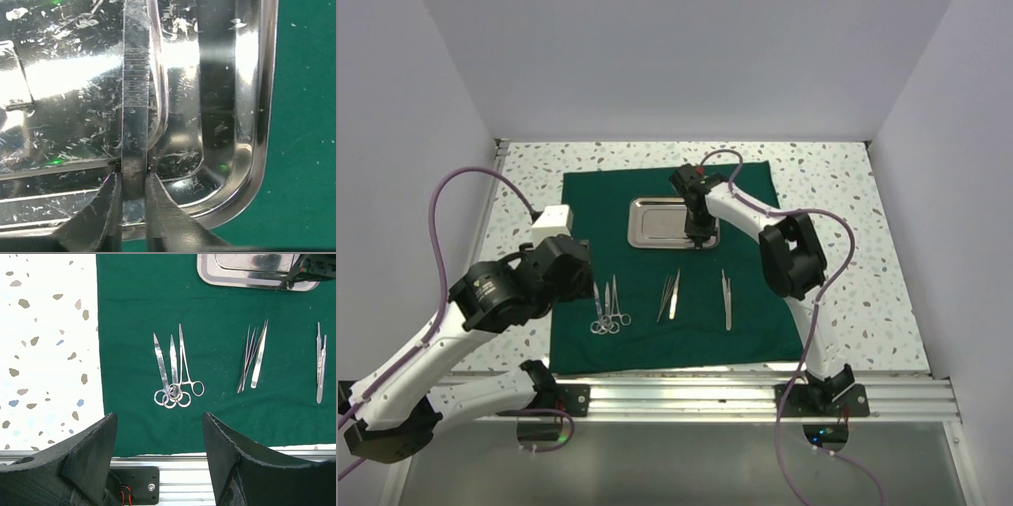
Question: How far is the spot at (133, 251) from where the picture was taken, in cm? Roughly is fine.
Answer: 17 cm

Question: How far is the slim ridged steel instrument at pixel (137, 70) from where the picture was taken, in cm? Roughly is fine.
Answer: 12 cm

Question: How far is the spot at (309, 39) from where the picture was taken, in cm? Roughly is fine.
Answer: 13 cm

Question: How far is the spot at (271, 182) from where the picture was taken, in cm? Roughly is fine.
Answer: 16 cm

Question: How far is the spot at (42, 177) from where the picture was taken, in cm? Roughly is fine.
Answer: 14 cm

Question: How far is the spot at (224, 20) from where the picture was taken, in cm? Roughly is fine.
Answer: 12 cm

